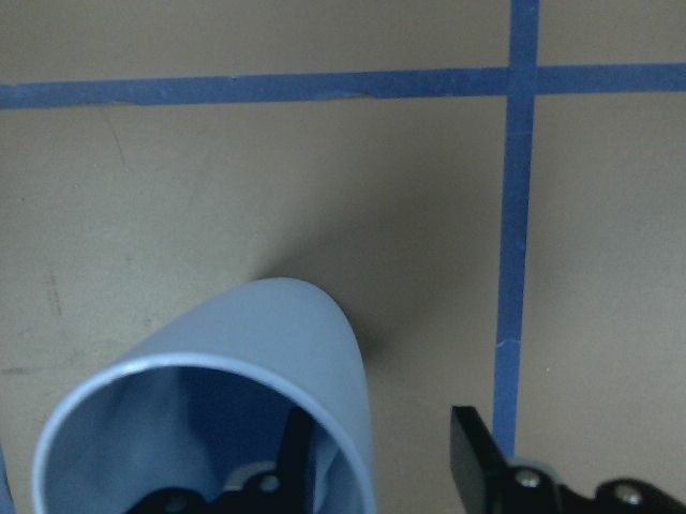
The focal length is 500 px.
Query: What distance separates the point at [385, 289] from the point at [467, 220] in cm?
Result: 4.2 cm.
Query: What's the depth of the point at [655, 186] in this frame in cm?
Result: 18.4 cm.
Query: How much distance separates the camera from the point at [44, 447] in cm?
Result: 10.8 cm.
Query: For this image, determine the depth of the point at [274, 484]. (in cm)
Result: 11.1 cm.
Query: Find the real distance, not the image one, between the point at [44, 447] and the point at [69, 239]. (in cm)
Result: 11.9 cm.
